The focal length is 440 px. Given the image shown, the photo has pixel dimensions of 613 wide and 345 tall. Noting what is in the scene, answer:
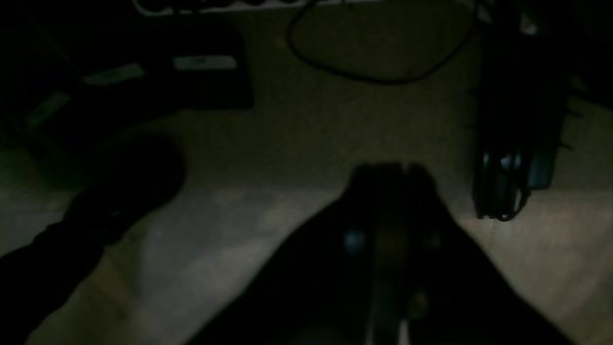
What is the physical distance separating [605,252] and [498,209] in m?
0.271

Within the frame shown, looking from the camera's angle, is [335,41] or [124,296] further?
[124,296]

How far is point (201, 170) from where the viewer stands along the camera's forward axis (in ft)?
2.653

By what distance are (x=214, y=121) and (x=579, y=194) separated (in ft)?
2.067

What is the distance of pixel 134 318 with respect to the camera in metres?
1.044

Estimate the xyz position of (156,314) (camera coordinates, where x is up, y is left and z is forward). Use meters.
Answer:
(-0.322, 0.332, 1.023)

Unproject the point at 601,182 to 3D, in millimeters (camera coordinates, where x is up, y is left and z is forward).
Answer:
(-12, -502, 676)

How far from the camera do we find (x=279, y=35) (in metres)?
0.665

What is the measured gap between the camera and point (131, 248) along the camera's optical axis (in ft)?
3.078

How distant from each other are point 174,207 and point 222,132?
0.644 feet

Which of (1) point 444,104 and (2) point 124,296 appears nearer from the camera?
(1) point 444,104

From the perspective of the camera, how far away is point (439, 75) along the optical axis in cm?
63.6

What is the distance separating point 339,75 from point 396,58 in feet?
0.291

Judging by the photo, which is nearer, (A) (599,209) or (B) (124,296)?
(A) (599,209)

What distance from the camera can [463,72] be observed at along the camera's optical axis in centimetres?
62.8

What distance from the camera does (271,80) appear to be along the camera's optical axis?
0.698 metres

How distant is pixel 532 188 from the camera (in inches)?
24.95

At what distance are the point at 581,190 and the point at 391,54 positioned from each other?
404 millimetres

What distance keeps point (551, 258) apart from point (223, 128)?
0.637 meters

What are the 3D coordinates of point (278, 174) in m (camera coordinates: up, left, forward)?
(-0.005, 0.045, 0.778)

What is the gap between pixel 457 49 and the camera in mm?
614
